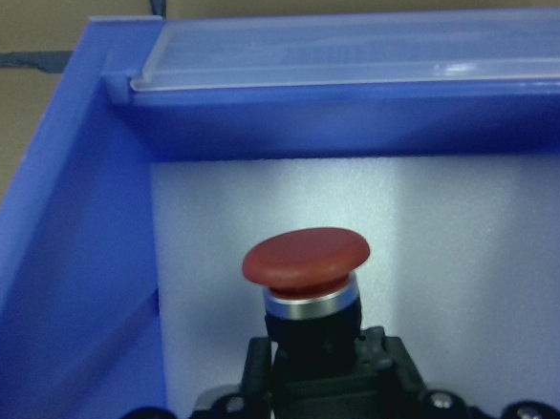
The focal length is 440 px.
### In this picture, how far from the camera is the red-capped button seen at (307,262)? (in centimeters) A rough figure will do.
I'd estimate 14 centimeters.

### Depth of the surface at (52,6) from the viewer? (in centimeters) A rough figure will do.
20 centimeters, roughly.

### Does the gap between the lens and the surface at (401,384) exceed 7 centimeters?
Yes.

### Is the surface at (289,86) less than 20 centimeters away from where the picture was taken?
Yes.

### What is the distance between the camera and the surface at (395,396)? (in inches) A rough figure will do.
5 inches or so.

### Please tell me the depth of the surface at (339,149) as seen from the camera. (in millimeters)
About 173 millimeters.

